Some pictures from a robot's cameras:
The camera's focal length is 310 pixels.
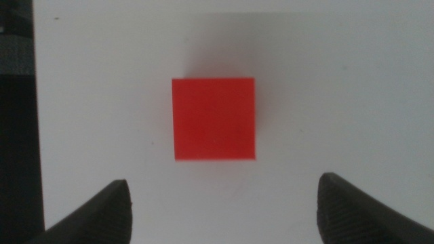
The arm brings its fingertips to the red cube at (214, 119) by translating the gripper 0.01 metres left, 0.01 metres up and 0.07 metres forward.
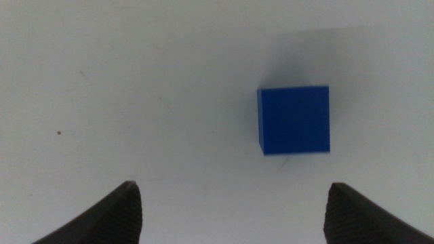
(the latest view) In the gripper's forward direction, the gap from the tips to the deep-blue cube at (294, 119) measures 0.12 metres.
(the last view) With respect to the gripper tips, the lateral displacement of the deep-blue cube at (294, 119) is 0.05 metres right.
